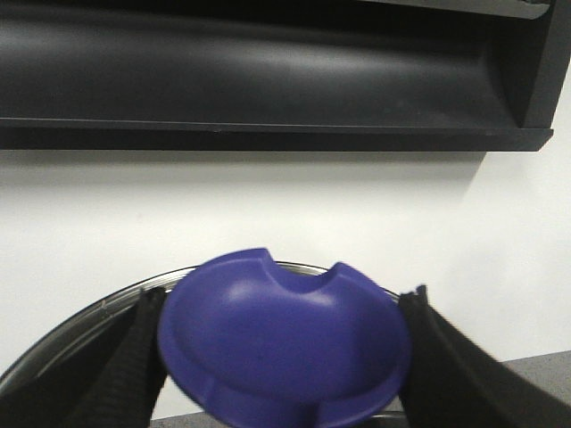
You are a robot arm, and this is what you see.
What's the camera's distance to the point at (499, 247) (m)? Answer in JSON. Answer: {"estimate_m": 0.534}
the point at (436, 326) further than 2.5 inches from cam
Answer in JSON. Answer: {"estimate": true}
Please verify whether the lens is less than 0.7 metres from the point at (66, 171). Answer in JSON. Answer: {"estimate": true}
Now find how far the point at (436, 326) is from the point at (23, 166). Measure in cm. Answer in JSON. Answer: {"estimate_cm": 36.6}
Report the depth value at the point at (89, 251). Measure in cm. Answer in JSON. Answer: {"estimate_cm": 39.3}
